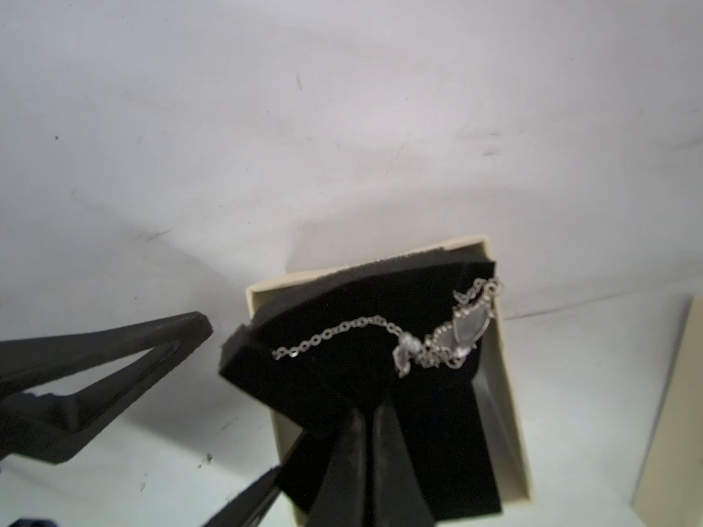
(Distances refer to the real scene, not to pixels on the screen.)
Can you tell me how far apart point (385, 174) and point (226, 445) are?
0.465ft

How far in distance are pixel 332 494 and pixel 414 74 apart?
0.466 ft

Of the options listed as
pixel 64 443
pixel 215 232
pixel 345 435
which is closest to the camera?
pixel 345 435

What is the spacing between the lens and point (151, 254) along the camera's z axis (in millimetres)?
149

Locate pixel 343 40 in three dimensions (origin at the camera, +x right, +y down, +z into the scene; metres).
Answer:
(-0.003, -0.095, 0.131)

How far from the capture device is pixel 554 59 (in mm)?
119

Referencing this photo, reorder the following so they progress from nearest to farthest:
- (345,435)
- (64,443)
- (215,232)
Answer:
(345,435) < (64,443) < (215,232)

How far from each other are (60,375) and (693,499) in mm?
220

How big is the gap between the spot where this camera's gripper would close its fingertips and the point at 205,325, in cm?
7.8

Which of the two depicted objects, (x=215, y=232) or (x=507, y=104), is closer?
(x=507, y=104)

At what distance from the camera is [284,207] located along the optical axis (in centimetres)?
13.8

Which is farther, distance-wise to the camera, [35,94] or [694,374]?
[35,94]

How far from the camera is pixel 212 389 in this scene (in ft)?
0.48

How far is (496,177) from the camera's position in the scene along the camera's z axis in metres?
0.12

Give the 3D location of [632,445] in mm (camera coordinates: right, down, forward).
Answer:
(117, 71, 121)

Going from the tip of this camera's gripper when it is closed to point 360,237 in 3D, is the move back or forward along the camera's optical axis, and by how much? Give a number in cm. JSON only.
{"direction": "forward", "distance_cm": 3.6}

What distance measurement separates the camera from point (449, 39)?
124mm

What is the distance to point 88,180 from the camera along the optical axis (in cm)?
15.2

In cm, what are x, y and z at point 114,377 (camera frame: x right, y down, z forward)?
(-8.5, 3.8, 11.0)

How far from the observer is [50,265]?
15.7 centimetres

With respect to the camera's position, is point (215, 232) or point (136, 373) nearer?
point (136, 373)

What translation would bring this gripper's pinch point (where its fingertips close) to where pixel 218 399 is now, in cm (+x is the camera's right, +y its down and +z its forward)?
(-6.8, 1.4, 5.0)

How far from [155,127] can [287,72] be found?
0.07 meters

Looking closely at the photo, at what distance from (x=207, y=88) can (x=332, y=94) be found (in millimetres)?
61

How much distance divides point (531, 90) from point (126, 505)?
0.870 ft

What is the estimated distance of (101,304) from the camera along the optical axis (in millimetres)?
154

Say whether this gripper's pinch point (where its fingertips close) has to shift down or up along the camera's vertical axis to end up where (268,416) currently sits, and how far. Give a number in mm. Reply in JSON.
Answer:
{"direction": "down", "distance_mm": 20}
